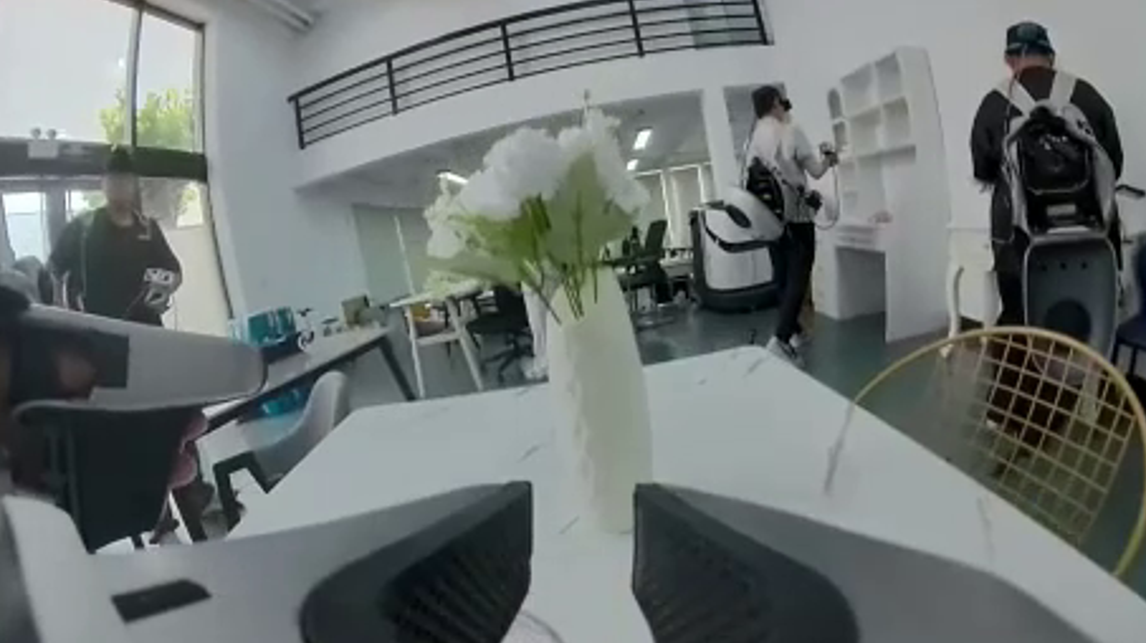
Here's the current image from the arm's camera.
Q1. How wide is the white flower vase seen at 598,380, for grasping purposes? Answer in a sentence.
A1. The real-world width of the white flower vase seen at 598,380 is close to 2.7 inches.

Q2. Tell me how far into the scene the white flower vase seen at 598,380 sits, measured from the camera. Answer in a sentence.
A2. As far as I can tell, the white flower vase seen at 598,380 is 10.2 inches from the camera.

